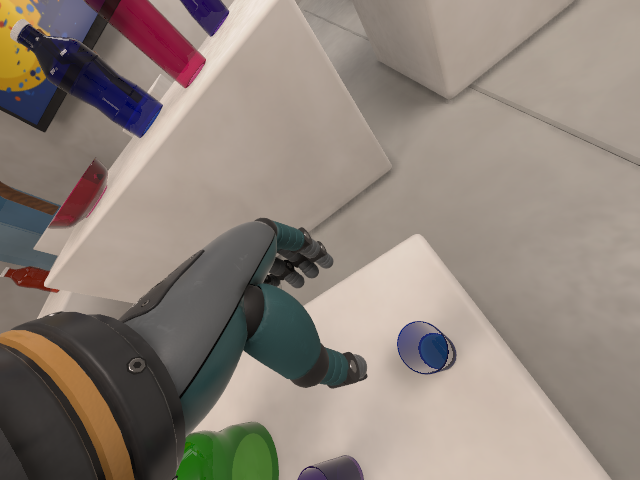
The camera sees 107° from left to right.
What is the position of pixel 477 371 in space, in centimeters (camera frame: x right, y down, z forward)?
(23.8, 19.8, 35.7)

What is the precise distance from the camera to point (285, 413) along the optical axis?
0.513 metres

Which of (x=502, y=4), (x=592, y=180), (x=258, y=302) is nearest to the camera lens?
(x=258, y=302)

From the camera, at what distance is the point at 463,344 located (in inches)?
14.95

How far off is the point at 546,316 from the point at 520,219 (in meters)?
0.301

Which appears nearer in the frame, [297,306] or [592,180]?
[297,306]

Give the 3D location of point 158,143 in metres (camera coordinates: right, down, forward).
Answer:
(-0.540, -0.323, 0.791)

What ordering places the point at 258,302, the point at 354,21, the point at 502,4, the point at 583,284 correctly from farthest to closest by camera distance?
the point at 354,21
the point at 502,4
the point at 583,284
the point at 258,302

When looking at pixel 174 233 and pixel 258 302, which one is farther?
pixel 174 233

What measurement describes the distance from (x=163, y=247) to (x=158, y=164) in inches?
17.25

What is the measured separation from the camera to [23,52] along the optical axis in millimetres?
2796

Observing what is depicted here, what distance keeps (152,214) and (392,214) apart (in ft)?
3.324

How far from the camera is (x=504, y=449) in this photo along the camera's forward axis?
31.0 centimetres

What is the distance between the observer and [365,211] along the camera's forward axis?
45.35 inches

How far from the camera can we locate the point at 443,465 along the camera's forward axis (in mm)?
338

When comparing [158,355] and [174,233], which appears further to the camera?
[174,233]

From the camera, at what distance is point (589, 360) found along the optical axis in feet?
1.854

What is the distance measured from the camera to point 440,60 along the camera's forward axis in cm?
97.1

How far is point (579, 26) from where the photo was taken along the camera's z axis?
2.956 feet

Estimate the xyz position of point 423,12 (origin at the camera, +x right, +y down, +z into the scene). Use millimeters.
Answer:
(378, -832, 864)

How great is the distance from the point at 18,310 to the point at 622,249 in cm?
587.1

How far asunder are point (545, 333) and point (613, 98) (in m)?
0.777

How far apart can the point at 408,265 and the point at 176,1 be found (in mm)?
4615
